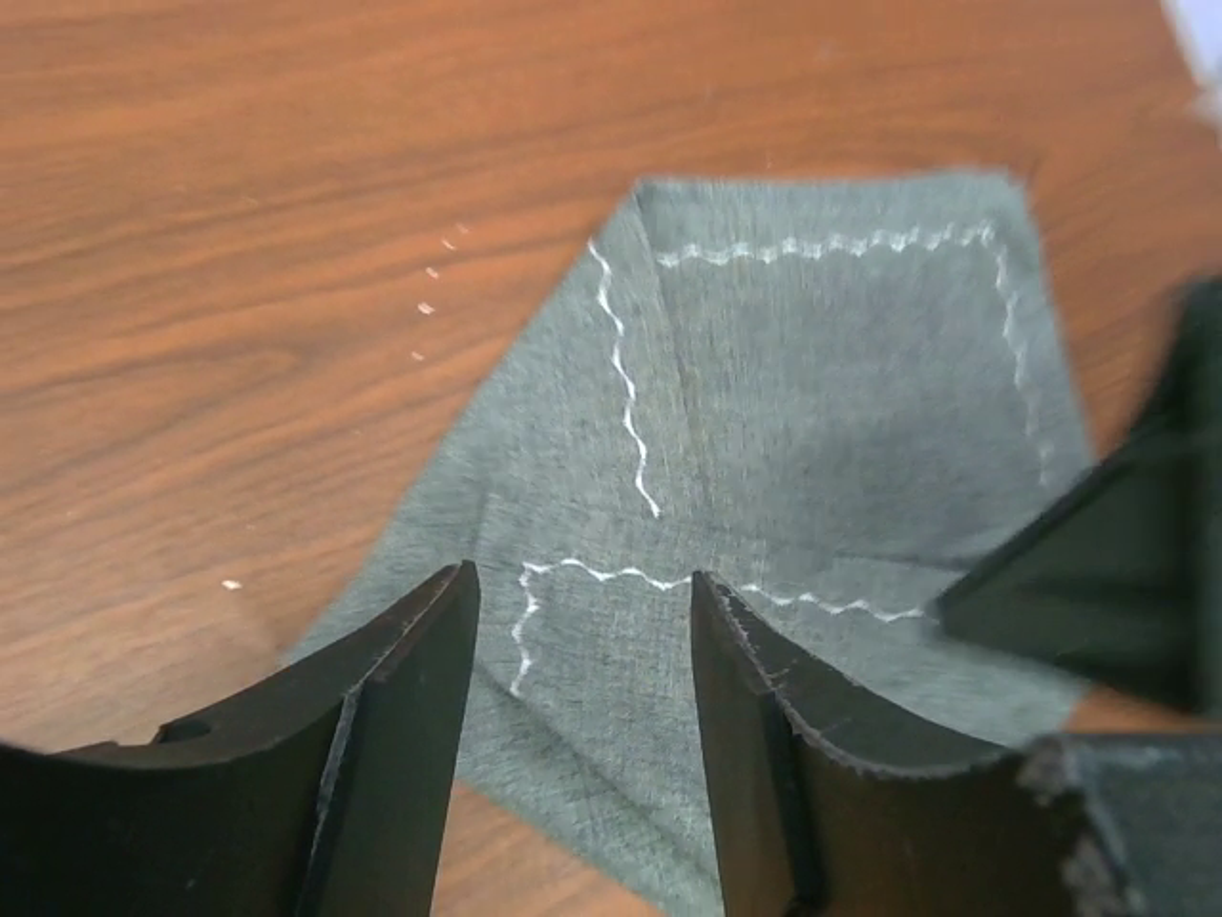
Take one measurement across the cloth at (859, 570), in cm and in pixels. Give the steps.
Actual span ≈ 27.5 cm
Opposite edges: (527, 328), (1062, 718)
Apparent span = √((1062 - 527)² + (718 - 328)²) = 662 px
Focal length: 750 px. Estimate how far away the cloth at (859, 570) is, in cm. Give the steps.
Depth = focal length × actual span / apparent span = 750 × 27.5 / 662 = 31.2 cm
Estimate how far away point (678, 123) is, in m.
0.31
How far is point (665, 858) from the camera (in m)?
0.25
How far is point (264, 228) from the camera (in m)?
0.26
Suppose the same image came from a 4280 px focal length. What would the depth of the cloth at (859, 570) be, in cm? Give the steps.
Depth = focal length × actual span / apparent span = 4280 × 27.5 / 662 = 177.8 cm
